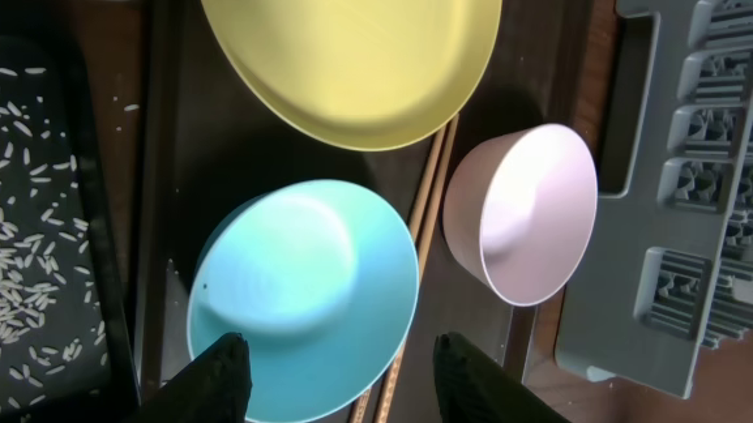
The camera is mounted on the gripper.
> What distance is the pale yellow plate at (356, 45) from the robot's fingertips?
18.9cm
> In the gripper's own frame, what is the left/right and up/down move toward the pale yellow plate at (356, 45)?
right 1.1cm / up 4.8cm
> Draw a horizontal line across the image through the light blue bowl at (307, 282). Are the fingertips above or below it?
below
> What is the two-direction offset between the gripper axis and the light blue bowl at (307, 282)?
left 1.8cm / down 7.7cm
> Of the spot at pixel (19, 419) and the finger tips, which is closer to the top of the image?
the finger tips
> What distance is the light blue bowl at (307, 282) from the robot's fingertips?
15.3cm
